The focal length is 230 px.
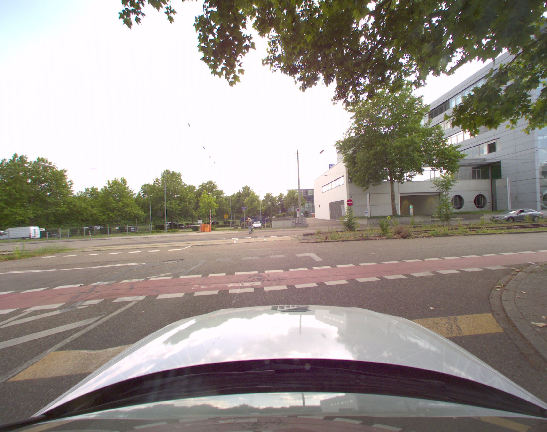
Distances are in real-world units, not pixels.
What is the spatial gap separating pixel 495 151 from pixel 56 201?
3147 inches

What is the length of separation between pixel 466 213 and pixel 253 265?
1551 inches

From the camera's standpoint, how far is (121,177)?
61206mm

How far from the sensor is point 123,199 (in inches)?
2292

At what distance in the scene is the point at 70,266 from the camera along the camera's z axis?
368 inches

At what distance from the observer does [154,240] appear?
852 inches

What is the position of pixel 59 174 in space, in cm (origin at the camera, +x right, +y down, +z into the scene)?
(-4235, -810, 4947)

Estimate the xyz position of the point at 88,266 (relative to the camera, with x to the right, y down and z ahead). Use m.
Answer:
(-6.83, 1.84, 9.16)

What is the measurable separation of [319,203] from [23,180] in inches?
2311

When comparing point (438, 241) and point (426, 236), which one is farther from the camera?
point (426, 236)

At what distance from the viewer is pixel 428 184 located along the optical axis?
37021 millimetres

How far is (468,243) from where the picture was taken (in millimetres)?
9997

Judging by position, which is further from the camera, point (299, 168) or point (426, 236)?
point (299, 168)

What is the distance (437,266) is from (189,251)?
1017 centimetres

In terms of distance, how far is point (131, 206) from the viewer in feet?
202

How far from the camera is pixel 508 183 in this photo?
31020 millimetres

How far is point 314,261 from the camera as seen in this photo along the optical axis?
759 centimetres

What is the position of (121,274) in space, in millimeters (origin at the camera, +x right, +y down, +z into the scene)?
(-4372, 1695, 7114)

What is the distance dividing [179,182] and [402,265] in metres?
72.8

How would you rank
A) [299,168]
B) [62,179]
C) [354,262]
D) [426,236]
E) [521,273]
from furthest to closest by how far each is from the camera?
[62,179] → [299,168] → [426,236] → [354,262] → [521,273]

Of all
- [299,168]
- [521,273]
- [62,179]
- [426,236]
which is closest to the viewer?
[521,273]

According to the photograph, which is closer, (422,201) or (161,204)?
(422,201)

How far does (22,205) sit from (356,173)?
5939 centimetres
